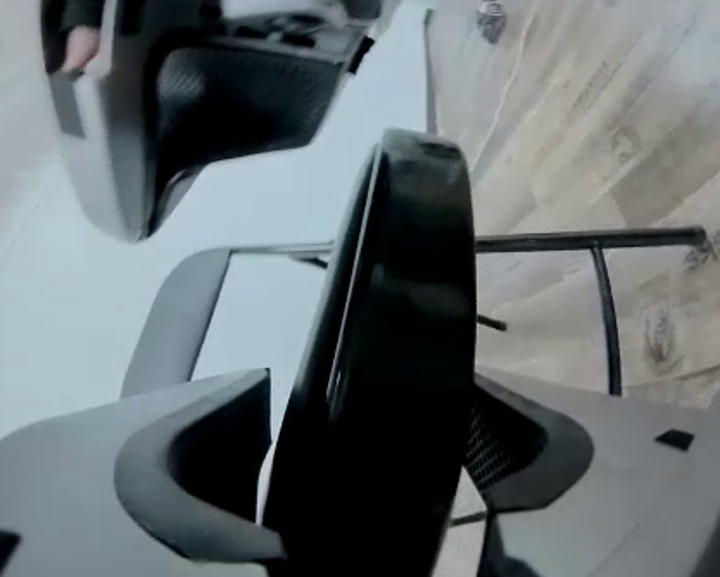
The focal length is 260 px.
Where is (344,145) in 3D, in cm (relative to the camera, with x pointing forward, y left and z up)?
(122.1, 8.3, 73.7)

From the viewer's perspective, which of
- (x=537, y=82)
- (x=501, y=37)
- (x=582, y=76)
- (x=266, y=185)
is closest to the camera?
(x=582, y=76)

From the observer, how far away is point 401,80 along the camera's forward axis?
4.958 feet

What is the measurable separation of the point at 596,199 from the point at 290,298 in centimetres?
91.5

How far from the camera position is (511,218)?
576mm

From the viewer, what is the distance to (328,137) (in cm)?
123.2

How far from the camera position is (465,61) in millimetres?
947

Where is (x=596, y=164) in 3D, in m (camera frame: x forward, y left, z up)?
(0.327, -0.417, 0.198)

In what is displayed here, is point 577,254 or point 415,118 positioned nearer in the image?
point 577,254

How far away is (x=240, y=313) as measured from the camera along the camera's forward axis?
3.025ft

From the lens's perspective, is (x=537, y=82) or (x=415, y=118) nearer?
(x=537, y=82)

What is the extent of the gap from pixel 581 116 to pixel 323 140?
116.7cm

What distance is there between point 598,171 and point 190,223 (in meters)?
1.285

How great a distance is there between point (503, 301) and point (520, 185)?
0.289 meters

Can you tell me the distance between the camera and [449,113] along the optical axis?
1.122 m

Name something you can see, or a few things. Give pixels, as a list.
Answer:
- thin black frame tube [608, 308]
- seat [394, 270]

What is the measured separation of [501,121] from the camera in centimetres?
63.6

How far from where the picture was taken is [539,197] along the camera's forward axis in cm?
48.1
